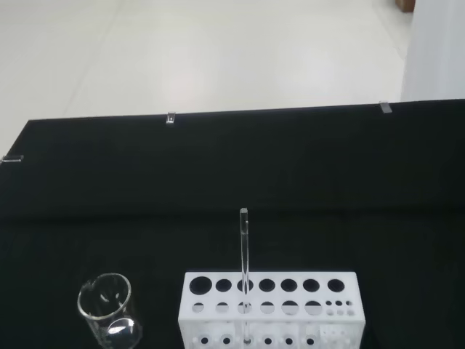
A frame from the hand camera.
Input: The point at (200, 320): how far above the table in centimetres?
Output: Roughly 8 cm.
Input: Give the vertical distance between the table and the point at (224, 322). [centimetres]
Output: Roughly 8 cm.
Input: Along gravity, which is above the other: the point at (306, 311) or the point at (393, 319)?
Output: The point at (306, 311).
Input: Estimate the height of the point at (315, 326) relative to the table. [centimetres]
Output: Roughly 7 cm.
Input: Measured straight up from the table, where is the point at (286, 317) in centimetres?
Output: Roughly 9 cm.
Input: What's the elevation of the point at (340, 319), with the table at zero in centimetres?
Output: Roughly 9 cm.
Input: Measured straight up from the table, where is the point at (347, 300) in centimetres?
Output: Roughly 8 cm.
